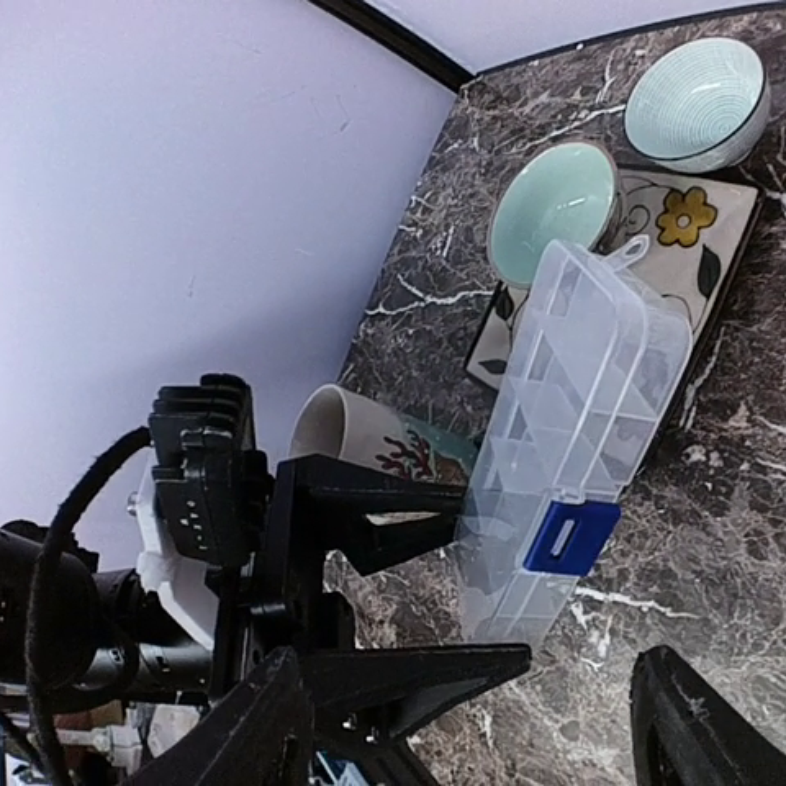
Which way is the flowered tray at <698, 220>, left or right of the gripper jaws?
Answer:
right
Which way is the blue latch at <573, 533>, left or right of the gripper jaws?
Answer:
right
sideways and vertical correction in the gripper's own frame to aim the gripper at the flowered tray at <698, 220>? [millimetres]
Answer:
right 156 millimetres, then up 43 millimetres
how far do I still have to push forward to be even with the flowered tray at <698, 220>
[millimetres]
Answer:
309 millimetres
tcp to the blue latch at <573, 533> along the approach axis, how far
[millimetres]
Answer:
49 millimetres
